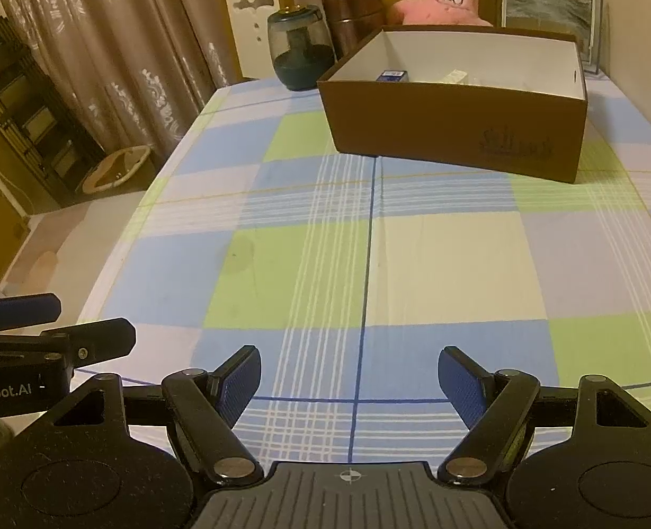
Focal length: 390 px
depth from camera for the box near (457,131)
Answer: 447 millimeters
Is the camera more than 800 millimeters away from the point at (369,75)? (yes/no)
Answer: no
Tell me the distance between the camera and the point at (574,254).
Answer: 355 millimeters
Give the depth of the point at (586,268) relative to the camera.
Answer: 341 millimeters
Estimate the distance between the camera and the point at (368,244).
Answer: 438 millimeters
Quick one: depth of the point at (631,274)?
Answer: 319 millimeters
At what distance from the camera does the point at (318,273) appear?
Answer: 429 millimeters
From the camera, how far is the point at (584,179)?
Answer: 417 millimeters
